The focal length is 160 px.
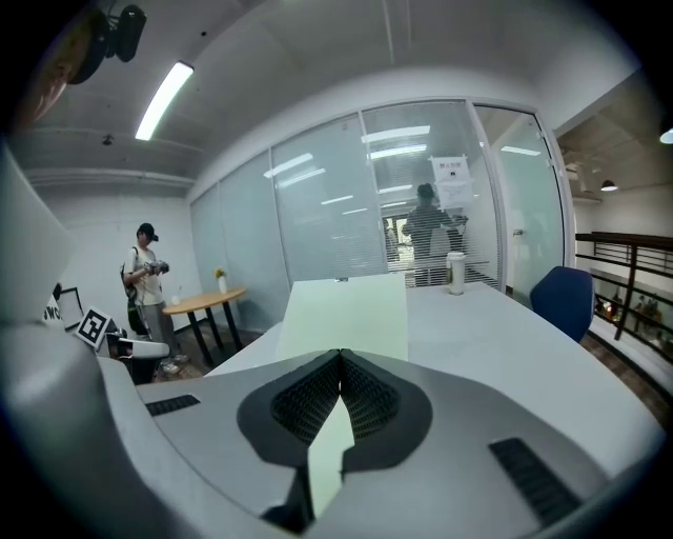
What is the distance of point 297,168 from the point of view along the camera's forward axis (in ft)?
4.845

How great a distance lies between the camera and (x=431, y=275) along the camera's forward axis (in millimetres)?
1264

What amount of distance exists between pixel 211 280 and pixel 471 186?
361.5 cm

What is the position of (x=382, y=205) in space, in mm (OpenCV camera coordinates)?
(362, -564, 1301)

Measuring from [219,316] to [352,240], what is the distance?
8.698 ft

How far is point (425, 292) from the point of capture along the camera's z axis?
0.764 metres

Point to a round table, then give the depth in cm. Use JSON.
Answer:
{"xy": [206, 300], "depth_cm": 132.9}

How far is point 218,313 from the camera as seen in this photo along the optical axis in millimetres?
2356

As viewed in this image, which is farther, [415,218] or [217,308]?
[217,308]

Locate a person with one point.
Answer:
[146, 277]

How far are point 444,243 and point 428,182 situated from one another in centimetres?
53.2

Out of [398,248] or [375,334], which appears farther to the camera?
[398,248]

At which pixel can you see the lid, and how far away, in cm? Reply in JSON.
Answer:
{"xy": [455, 256], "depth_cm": 62.0}

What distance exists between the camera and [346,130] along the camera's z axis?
125.5 centimetres

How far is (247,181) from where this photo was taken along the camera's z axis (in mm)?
1697

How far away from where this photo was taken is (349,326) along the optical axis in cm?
34.9

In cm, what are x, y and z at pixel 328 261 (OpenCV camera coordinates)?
(-11.5, -9.2, 155.2)

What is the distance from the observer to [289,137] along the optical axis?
1.421m

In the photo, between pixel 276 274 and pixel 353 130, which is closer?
pixel 353 130

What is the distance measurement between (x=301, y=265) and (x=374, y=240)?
2.620ft
